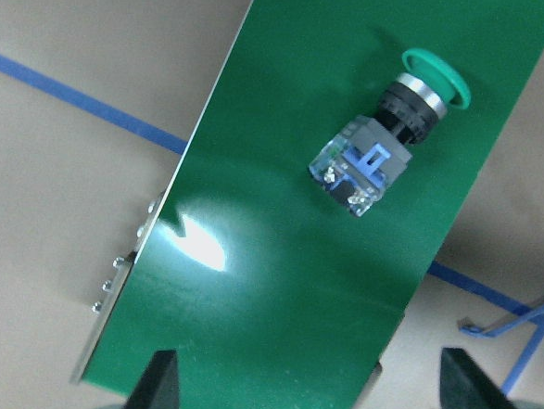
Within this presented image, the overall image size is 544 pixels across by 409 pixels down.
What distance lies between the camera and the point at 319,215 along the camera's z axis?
9.12 inches

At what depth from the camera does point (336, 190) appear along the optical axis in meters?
0.209

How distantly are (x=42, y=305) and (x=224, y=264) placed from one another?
0.157m

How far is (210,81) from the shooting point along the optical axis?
0.930ft

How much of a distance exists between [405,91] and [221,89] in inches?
3.54

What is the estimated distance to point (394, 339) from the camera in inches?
13.02

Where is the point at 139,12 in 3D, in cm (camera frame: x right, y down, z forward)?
(-8.4, -12.2, 27.2)

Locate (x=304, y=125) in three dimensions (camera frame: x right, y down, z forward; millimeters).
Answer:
(17, -41, 222)

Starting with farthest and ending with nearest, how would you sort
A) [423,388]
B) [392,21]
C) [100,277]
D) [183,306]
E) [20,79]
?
[423,388], [100,277], [20,79], [183,306], [392,21]

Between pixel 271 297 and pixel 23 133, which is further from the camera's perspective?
pixel 23 133

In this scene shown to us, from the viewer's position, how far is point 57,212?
0.960ft

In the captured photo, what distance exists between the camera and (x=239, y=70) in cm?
21.4

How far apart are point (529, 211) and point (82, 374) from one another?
0.321 metres

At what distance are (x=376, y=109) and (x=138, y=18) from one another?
16.5 cm

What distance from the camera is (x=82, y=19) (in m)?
0.270

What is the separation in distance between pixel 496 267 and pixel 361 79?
0.199 meters

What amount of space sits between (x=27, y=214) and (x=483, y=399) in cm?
28.7

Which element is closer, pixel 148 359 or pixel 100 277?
pixel 148 359

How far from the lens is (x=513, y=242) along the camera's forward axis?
0.323m

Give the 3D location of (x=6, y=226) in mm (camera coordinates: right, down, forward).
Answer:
(-178, 15, 291)

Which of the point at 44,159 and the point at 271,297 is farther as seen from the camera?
the point at 44,159

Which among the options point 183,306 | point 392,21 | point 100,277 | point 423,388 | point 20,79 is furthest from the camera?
point 423,388

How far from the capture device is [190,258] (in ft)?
0.758
